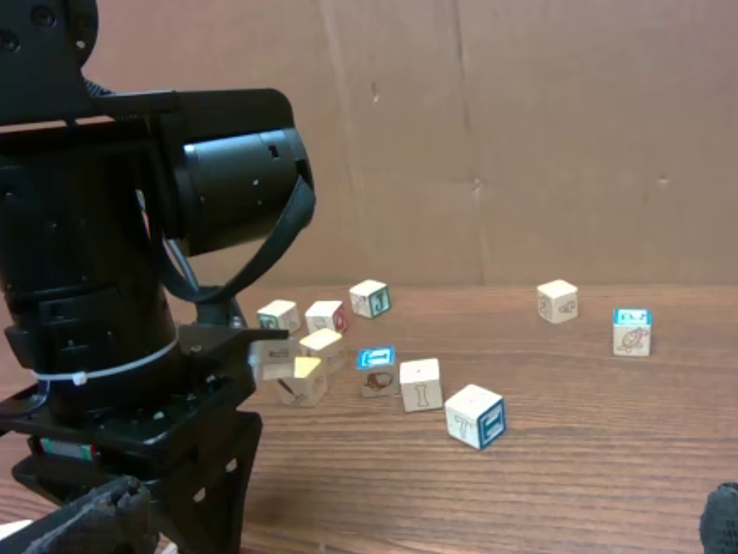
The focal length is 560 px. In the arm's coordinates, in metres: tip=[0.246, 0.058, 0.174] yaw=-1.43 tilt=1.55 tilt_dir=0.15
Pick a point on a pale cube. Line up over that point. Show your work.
Pale cube: at (475, 404)
Where the gripper would land: below the picture
Gap right in the picture ≈ 0.003 m
Gap up in the picture ≈ 0.251 m
Picture right, in the arm's axes = (cos(yaw), sin(yaw)) = (cos(-1.43), sin(-1.43)) = (0.140, -0.990)
Picture up, in the arm's axes = (-sin(yaw), cos(yaw)) = (0.990, 0.140)
Move = gap right · picture right + gap up · picture up = 0.003 · (0.140, -0.990) + 0.251 · (0.990, 0.140) = (0.249, 0.032) m
New position = tip + move = (0.246, 0.058) + (0.249, 0.032) = (0.495, 0.090) m
Length of the move = √(0.249² + 0.032²) = 0.251 m
Lined up to begin with (within 0.02 m)? 0.251 ≥ 0.02, so no
